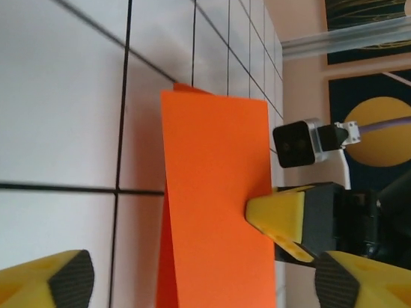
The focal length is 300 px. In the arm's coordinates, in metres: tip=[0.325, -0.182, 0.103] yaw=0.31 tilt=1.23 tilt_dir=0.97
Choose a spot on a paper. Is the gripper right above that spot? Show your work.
Paper: pixel (216, 222)
Where the gripper would land: (16, 245)
Gap right in the image ≈ 0.094 m
Gap up in the image ≈ 0.007 m
Image right, in the arm's axes = (cos(yaw), sin(yaw)) = (cos(0.31), sin(0.31)) = (0.952, 0.305)
Image up, in the arm's axes = (-sin(yaw), cos(yaw)) = (-0.305, 0.952)
Move = gap right × image right + gap up × image up = 0.094 × (0.952, 0.305) + 0.007 × (-0.305, 0.952) = (0.087, 0.035) m
New position = tip + move = (0.325, -0.182) + (0.087, 0.035) = (0.412, -0.147) m
Distance to move = √(0.087² + 0.035²) = 0.094 m
Lined up (within 0.02 m)? 0.094 ≥ 0.02, so no
